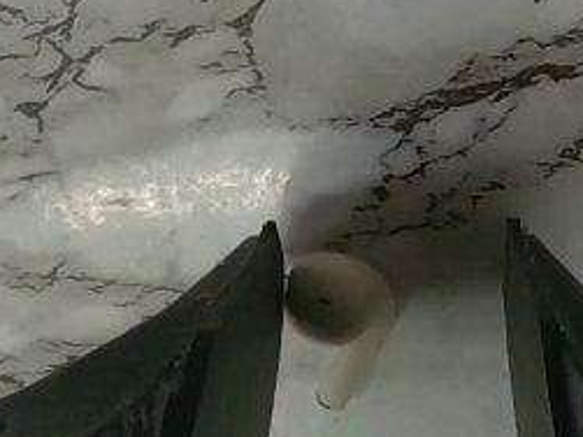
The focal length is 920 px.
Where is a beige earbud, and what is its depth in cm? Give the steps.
Location: (342, 307)
Opposite edges: (310, 336), (396, 306)
Span in the image = sqrt((396 - 310)**2 + (336 - 306)**2) = 91 px
Physical span ~ 1.5 cm
Distance = focal length * physical span / span in the image = 920 * 1.5 / 91 = 15.2 cm
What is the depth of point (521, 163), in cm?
14.7
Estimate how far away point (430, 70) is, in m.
0.144
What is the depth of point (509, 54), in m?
0.141
